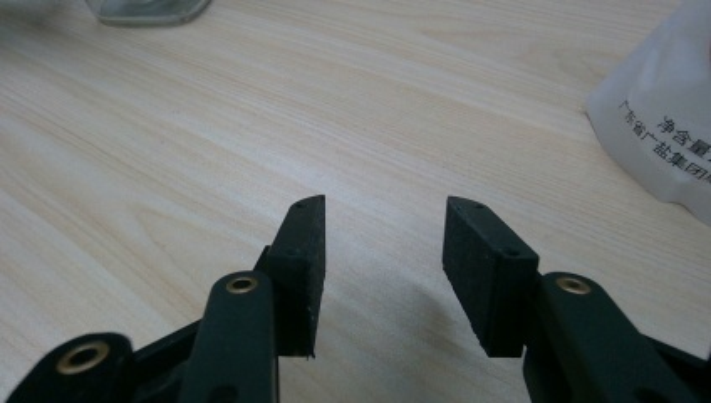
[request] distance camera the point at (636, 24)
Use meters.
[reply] 0.220
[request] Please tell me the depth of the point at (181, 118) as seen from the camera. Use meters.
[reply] 0.175
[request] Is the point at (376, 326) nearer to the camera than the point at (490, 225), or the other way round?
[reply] point at (490, 225)
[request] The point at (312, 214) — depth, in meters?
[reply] 0.087
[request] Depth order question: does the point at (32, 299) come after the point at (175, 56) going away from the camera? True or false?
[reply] False.
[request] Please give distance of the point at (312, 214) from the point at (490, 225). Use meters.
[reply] 0.041
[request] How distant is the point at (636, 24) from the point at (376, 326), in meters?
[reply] 0.245
